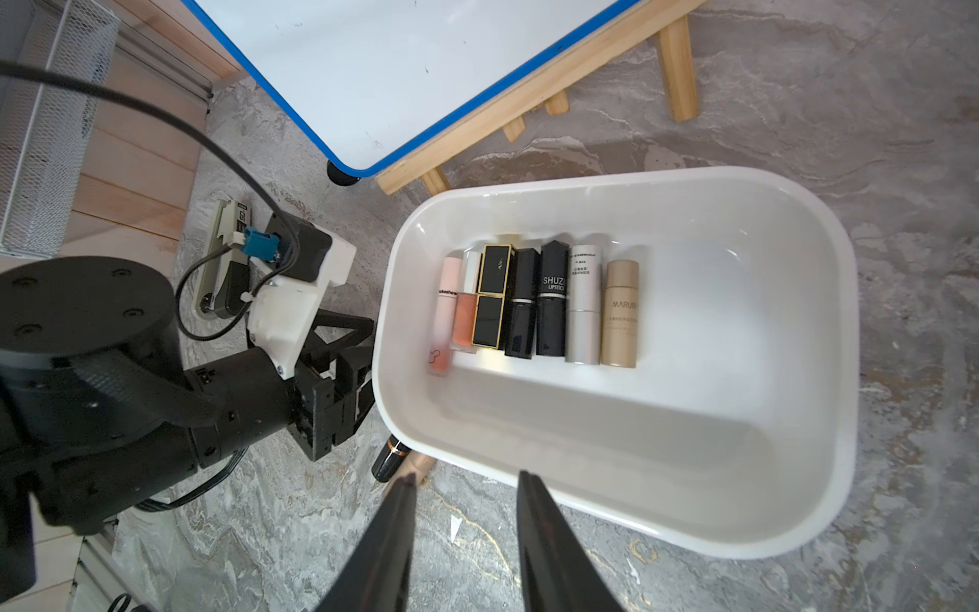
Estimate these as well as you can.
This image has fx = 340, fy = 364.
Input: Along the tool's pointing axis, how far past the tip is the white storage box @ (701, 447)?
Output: 0.079 meters
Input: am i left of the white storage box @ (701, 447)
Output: yes
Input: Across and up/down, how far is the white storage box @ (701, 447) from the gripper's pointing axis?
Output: 0.127 meters to the right, 0.069 meters down
